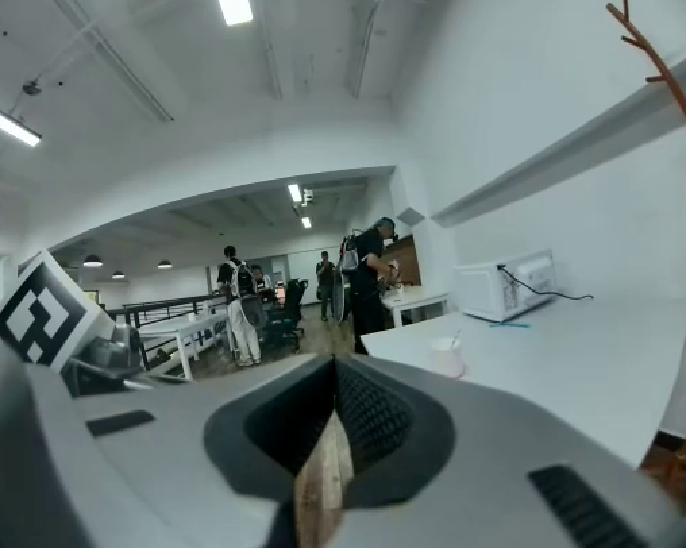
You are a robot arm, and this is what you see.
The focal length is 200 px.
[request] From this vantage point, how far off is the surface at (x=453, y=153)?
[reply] Approximately 1.34 m.
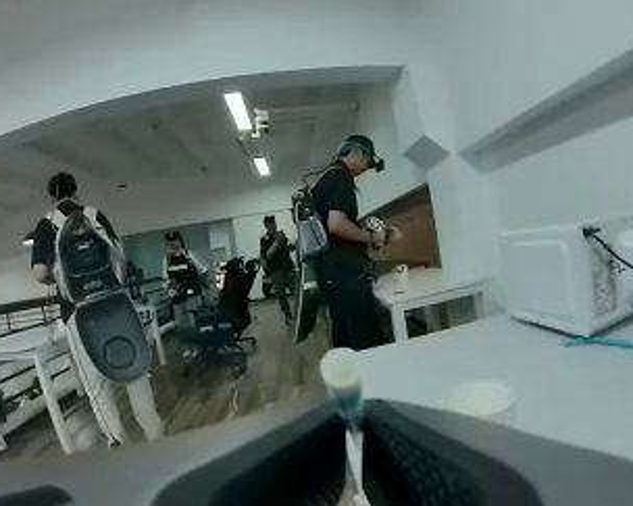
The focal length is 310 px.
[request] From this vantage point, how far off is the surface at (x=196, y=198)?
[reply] Approximately 4.84 m.
